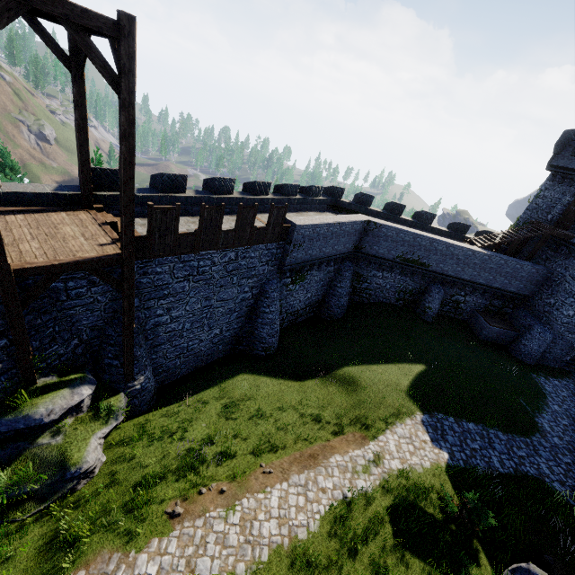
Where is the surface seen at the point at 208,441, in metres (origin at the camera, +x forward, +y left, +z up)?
(12.39, 3.39, -6.64)

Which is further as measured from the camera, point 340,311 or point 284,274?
point 340,311

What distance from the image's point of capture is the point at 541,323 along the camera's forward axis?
23562 mm

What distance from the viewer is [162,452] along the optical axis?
1141cm

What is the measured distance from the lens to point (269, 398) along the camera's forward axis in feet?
52.0

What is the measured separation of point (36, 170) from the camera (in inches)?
2921

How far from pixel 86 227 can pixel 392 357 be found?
18.5 m

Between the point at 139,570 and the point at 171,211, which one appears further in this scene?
the point at 171,211

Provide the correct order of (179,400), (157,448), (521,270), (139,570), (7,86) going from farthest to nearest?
(7,86)
(521,270)
(179,400)
(157,448)
(139,570)

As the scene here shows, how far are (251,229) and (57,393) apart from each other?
9766mm

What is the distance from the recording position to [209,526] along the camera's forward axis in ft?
29.7

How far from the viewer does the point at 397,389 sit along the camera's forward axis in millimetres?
16906

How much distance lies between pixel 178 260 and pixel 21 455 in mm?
8093

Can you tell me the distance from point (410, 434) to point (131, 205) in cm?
1551

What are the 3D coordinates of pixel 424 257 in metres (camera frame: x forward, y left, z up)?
(23.05, -10.98, 2.41)

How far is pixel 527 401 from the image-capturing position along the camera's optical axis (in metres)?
18.9

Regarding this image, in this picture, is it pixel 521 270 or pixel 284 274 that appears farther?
pixel 521 270

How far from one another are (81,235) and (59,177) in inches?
3671

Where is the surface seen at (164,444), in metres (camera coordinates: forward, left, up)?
(11.45, 4.89, -6.25)

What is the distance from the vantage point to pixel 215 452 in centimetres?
1195

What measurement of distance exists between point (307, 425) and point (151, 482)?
7.16m

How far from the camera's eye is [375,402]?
52.5 ft

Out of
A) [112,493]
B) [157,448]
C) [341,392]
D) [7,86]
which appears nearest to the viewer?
[112,493]
